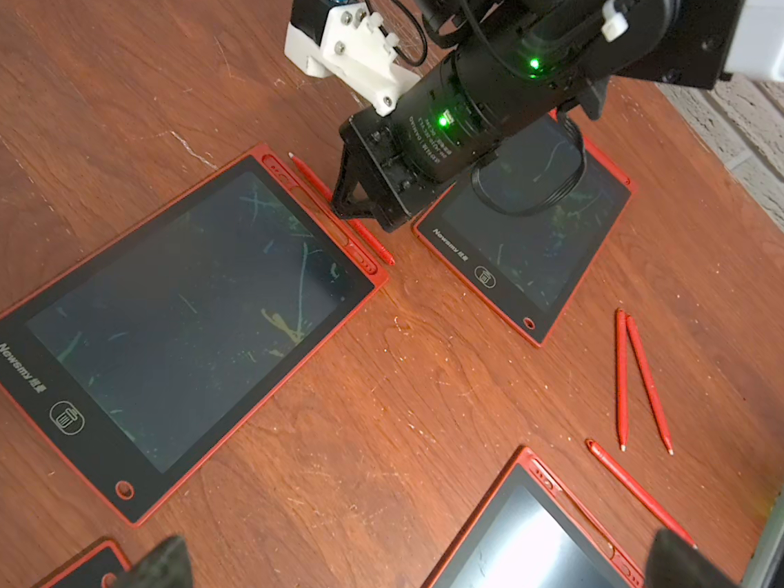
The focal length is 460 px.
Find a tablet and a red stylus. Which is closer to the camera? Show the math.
Tablet: pixel (137, 358), depth ~ 29.3 cm
Red stylus: pixel (634, 335), depth ~ 41.5 cm
Depths: 29.3 < 41.5
Answer: tablet
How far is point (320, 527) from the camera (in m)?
0.294
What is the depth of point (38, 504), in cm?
25.7
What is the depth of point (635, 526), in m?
0.359
